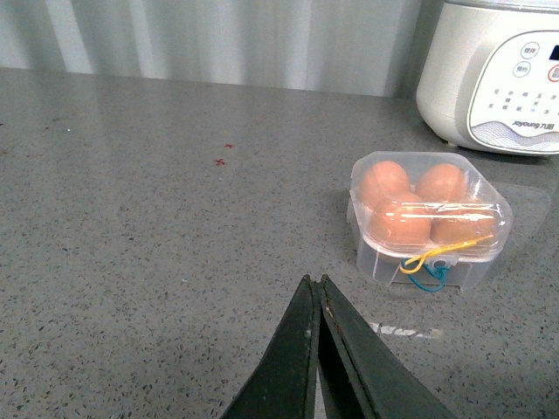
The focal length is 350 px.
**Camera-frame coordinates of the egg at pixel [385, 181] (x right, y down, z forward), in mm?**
(80, -25, 262)

